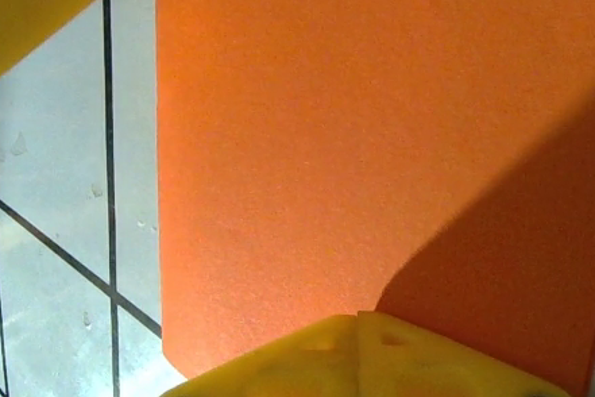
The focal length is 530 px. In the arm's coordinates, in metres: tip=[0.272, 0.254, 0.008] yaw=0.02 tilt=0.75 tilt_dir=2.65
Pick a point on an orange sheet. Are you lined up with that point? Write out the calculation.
Orange sheet: at (417, 12)
Spot straight below the gripper: (365, 338)
Error right in the picture: about 0.012 m
Error up in the picture: about 0.055 m
Picture right, in the arm's axes = (cos(yaw), sin(yaw)) = (cos(0.02), sin(0.02)) = (1.000, 0.020)
Picture up, in the arm's axes = (-sin(yaw), cos(yaw)) = (-0.020, 1.000)
Move = error right * picture right + error up * picture up = 0.012 * (1.000, 0.020) + 0.055 * (-0.020, 1.000) = (0.011, 0.055) m
Goal = tip + move = (0.272, 0.254) + (0.011, 0.055) = (0.283, 0.309) m
Distance to move = sqrt(0.011^2 + 0.055^2) = 0.056 m
Lined up (within 0.02 m)? 0.056 >= 0.02, so no
